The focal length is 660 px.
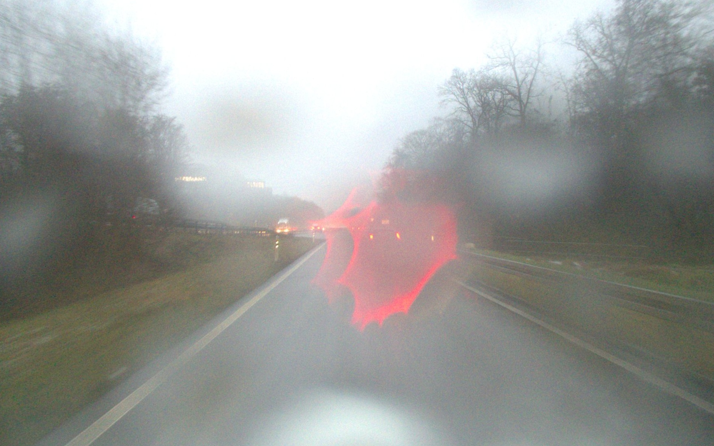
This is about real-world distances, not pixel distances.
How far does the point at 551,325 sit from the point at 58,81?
1435 centimetres

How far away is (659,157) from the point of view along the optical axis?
34043 mm

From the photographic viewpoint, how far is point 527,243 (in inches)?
1509

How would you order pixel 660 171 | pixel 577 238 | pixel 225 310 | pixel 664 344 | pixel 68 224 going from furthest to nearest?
1. pixel 577 238
2. pixel 660 171
3. pixel 68 224
4. pixel 225 310
5. pixel 664 344

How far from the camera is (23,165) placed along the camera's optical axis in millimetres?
15521

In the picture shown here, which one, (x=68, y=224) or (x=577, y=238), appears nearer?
(x=68, y=224)

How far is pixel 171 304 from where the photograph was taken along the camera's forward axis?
12341mm

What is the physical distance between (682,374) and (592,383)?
1192 mm

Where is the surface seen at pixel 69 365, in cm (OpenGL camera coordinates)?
(-314, -148, -726)

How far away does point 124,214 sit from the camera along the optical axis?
20.9 m

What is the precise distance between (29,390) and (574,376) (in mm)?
5350

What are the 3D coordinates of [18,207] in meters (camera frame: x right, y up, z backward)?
(-8.15, 0.35, -16.03)

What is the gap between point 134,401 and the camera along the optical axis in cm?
579

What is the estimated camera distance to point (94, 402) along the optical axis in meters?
5.93

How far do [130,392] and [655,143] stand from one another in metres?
33.1

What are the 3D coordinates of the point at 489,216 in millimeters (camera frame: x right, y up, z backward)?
(8787, 426, -43474)

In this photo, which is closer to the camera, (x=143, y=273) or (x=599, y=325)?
(x=599, y=325)

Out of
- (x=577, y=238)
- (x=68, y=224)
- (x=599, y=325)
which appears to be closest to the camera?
(x=599, y=325)

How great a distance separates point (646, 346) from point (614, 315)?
5.73 feet

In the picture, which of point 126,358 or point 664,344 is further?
point 664,344

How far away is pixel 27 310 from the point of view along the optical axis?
13.9 m

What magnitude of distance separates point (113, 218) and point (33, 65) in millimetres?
5065

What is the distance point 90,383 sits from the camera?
21.7 feet
